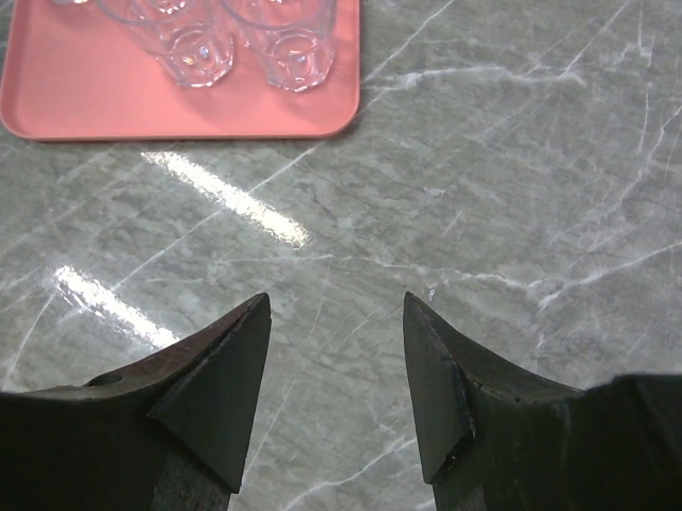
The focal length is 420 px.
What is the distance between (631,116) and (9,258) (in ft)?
1.752

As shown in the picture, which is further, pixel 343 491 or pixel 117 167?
pixel 117 167

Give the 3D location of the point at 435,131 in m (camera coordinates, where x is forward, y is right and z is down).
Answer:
(0.353, 0.072, -0.103)

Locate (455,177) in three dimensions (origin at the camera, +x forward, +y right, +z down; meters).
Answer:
(0.345, 0.087, -0.063)

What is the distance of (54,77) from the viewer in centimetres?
36.7

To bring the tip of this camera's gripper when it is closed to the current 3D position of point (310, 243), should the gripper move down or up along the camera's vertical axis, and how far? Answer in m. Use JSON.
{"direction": "up", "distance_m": 0.027}

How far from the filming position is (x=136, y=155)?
355mm

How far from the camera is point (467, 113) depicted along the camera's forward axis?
0.355m

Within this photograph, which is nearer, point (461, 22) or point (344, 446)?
point (344, 446)

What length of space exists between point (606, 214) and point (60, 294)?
1.469ft

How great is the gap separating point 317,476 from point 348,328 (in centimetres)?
11.1

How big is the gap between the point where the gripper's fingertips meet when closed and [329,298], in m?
0.182

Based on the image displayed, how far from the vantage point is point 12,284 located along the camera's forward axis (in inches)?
13.29

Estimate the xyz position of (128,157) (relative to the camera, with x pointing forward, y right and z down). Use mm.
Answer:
(355, -189, -82)

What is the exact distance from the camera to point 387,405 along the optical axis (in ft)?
1.033

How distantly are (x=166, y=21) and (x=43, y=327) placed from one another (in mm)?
283

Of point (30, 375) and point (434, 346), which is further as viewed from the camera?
point (30, 375)

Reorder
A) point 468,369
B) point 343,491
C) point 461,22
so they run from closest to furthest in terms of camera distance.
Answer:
1. point 468,369
2. point 343,491
3. point 461,22

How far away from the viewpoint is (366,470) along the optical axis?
30.7cm

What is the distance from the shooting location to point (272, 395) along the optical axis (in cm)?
31.8

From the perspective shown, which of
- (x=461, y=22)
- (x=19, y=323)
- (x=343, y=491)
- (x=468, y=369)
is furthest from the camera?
(x=461, y=22)

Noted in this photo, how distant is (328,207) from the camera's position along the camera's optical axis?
343 millimetres

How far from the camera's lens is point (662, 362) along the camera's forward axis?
0.316 m

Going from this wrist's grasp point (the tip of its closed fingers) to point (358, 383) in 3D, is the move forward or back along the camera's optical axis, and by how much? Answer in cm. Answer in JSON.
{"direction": "forward", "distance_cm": 16.9}

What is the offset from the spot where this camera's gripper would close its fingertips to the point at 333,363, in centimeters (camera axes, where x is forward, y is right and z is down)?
(17.2, -0.7, 6.6)

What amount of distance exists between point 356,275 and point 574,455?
0.293 m

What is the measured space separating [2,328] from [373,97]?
0.357 metres
